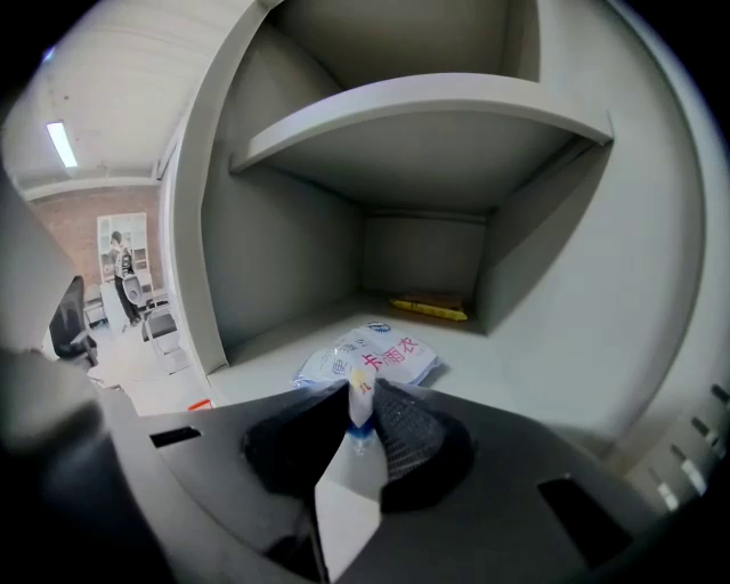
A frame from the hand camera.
Depth to the packet at (372, 355), please.
A) 11.8 centimeters
B) 5.5 centimeters
C) 2.5 centimeters
A
Camera-to-point (462, 260) range?
A) 135.5 centimeters
B) 55.1 centimeters
C) 35.2 centimeters
D) 86.4 centimeters
C
Between point (389, 257) and point (430, 382), which is further from where the shot was taken?
A) point (389, 257)
B) point (430, 382)
A
Along the viewing direction, how far away is point (363, 349)?
A) 12.1 centimeters
B) 3.7 centimeters
C) 6.7 centimeters
D) 22.0 centimeters
A
Point (379, 225) is how far from the camera?
A) 24.7 centimeters
B) 41.6 centimeters
B
camera to point (309, 276) distance pls
A) 18.9 centimeters
B) 40.0 centimeters
C) 27.5 centimeters
D) 13.0 centimeters
C
